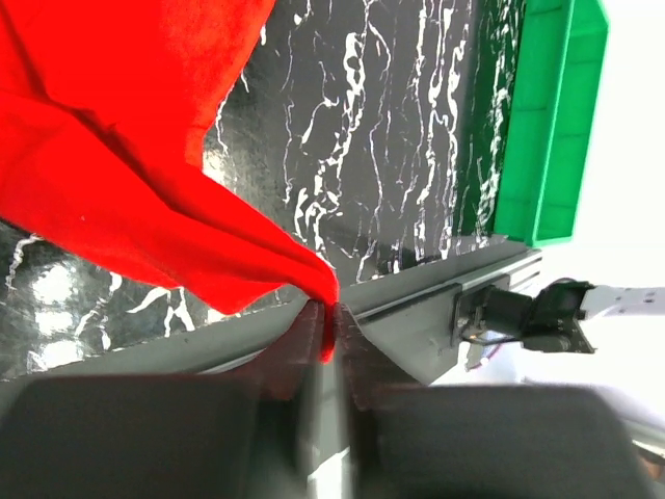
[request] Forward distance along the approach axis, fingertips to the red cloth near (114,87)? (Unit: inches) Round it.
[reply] 4 in forward.
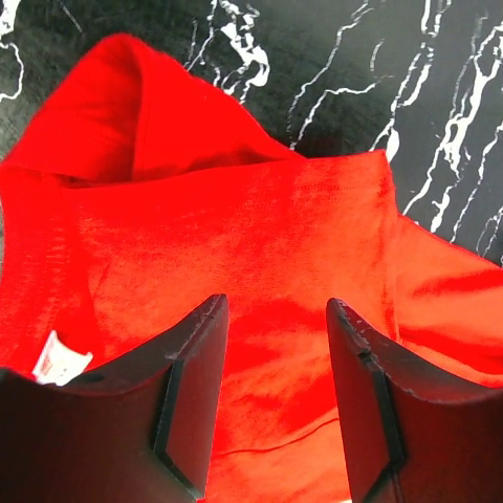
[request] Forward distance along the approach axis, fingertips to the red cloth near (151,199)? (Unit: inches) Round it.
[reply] 2 in forward.
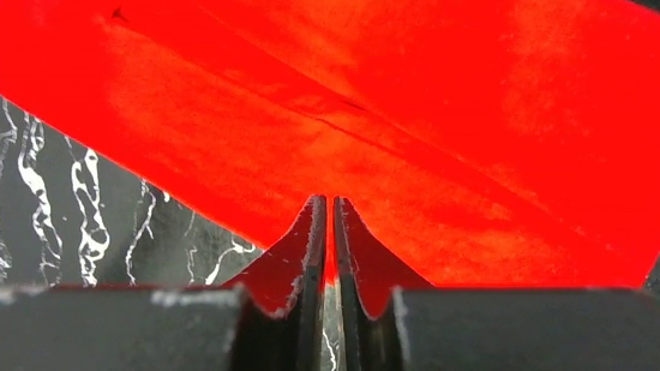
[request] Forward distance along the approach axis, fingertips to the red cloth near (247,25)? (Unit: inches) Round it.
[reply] 7 in forward.
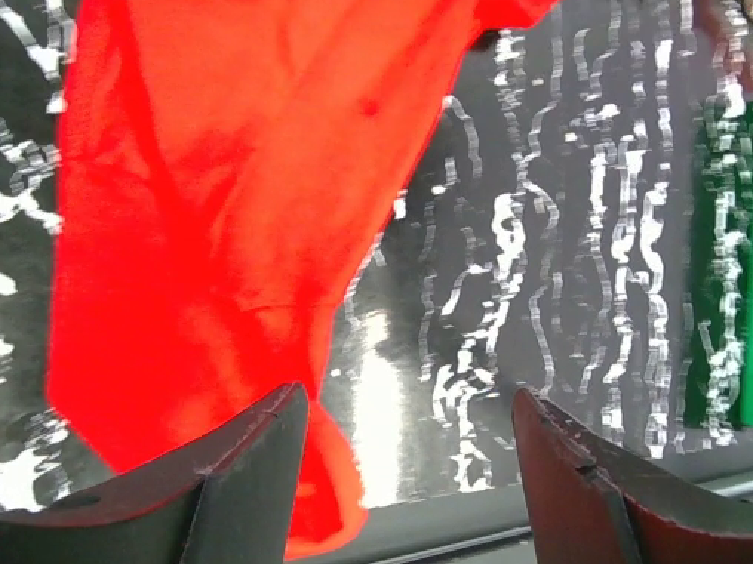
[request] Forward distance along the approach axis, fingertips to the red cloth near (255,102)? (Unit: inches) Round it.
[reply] 7 in forward.
